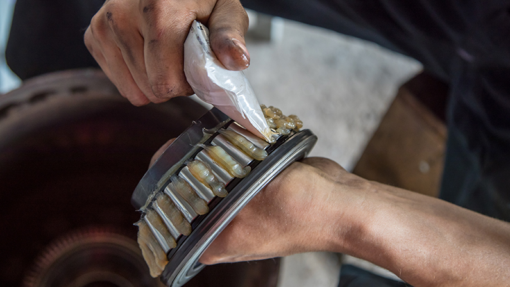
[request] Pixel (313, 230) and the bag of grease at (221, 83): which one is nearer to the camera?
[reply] bag of grease at (221, 83)
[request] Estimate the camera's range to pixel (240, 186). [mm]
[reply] 267
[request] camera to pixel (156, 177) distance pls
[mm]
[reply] 291
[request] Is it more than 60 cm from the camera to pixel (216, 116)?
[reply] no
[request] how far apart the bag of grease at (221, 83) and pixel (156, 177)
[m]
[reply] 0.090
